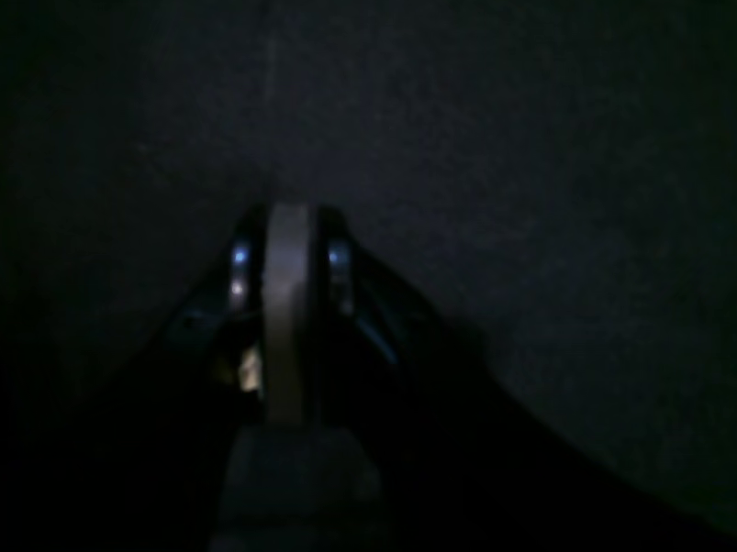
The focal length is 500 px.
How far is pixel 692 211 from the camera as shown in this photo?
0.136m

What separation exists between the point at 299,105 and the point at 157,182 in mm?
46

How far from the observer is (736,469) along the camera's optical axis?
143 millimetres

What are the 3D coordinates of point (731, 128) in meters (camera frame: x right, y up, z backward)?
(0.087, 0.035, -0.134)

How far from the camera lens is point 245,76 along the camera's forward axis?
0.444 feet

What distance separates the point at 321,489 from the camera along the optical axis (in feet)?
0.471

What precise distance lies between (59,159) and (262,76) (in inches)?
2.60

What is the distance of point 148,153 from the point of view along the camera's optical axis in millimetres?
139

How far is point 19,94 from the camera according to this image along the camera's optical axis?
138mm

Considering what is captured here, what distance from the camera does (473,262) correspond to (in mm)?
139

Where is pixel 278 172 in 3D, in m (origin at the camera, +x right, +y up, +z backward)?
(-0.025, 0.029, -0.138)

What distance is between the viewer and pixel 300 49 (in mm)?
134

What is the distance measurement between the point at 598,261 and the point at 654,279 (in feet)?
0.047

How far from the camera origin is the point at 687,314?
139 millimetres

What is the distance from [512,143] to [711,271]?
5.9 centimetres

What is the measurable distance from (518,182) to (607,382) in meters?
0.058

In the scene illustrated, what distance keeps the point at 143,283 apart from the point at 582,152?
4.91 inches

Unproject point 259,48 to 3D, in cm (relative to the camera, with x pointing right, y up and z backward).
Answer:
(-3.0, 6.2, -13.4)
